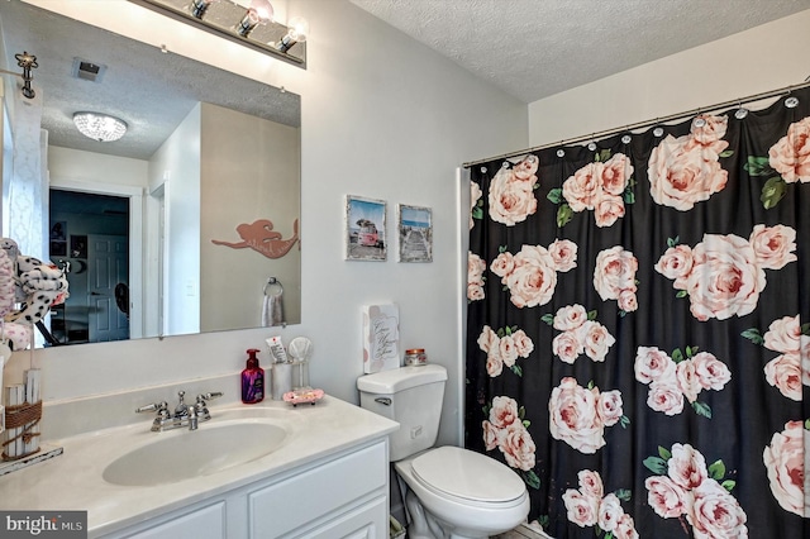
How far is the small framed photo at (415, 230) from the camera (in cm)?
198.5
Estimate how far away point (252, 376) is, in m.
1.356
